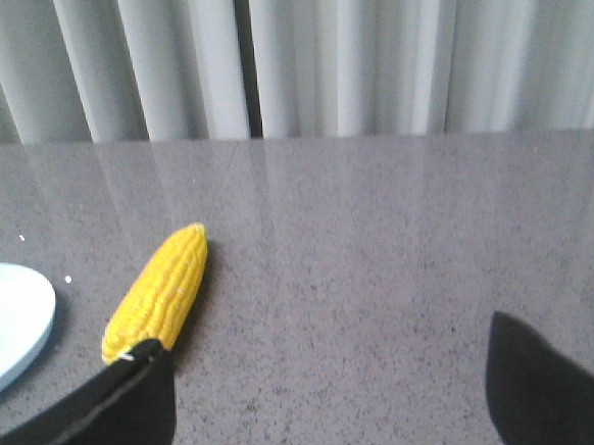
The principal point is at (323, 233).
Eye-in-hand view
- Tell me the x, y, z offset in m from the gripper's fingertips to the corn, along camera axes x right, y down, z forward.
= (-0.126, 0.025, 0.248)
